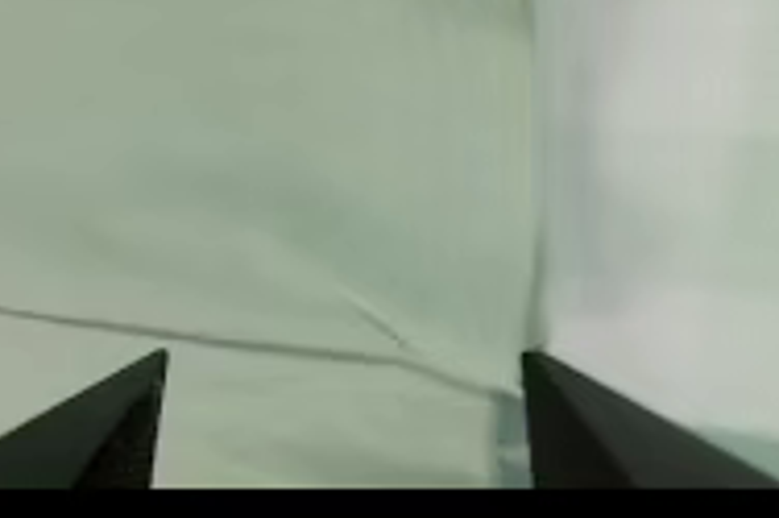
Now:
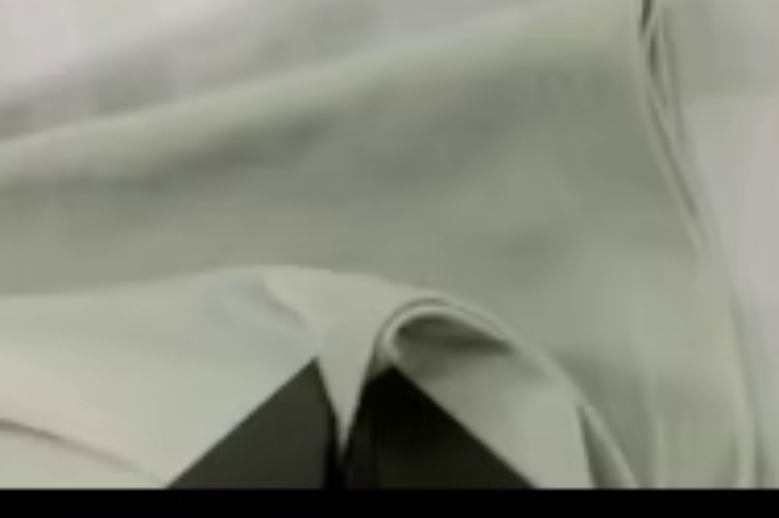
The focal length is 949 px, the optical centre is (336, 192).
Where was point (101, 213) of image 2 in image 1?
out of view
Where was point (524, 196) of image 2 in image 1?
[330, 9]
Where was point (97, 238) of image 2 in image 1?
out of view
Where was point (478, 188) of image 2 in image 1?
out of view
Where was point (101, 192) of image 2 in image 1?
out of view
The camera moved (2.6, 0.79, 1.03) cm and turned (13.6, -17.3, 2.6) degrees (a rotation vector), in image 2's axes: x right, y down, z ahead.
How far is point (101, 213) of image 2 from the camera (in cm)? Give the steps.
Same point in image 1: out of view, so can't triangulate
Depth by eye ≈ 30.8 cm
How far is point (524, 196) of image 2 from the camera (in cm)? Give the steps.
Same point in image 1: (330, 9)
Lens distortion: small
Without the rotation = (330, 9) rotated by (-13.6, 17.3, -2.6) degrees = (620, 229)
Shift in x = 620 - 524 = 96 px
Pixels from centre = 620 - 336 = 284 px
Depth = (focal length · move right - pixels from centre · move ahead) / shift = (949 · 2.6 - 284 · 1.03) / 96 = (2467.4 - 292.52) / 96 = 2174.88 / 96 = 22.7 cm
